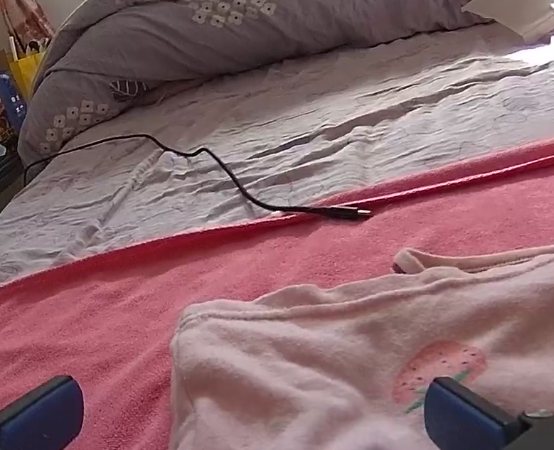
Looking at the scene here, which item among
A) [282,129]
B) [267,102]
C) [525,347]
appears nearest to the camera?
[525,347]

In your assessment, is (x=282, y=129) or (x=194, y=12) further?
(x=194, y=12)

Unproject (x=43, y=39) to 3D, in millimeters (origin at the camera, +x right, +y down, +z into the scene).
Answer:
(-1027, -843, 2113)

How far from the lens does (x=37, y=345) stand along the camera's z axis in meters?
0.29

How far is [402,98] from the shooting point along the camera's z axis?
531 mm

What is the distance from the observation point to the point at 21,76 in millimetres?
1923

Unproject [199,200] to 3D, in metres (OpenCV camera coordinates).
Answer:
(-0.064, -0.021, 0.441)

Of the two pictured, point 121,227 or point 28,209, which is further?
point 28,209

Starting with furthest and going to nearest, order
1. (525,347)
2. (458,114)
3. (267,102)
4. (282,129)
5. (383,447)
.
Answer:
(267,102) > (282,129) > (458,114) > (525,347) > (383,447)

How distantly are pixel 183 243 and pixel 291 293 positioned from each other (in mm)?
141

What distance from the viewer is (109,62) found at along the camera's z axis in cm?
85.8

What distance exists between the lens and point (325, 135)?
481 millimetres

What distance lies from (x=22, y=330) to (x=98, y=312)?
6.0 cm

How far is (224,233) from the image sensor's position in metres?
0.34

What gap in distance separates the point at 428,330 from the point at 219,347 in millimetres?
76

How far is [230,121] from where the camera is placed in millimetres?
637

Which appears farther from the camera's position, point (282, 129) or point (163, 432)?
point (282, 129)

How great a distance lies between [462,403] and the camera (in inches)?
4.51

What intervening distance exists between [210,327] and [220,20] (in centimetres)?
71.2

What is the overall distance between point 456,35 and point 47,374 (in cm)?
68.7

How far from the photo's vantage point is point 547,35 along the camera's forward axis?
599mm

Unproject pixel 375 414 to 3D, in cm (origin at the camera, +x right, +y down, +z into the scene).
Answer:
(3.0, 5.7, 15.3)

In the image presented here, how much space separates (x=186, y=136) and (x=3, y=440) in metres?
0.56
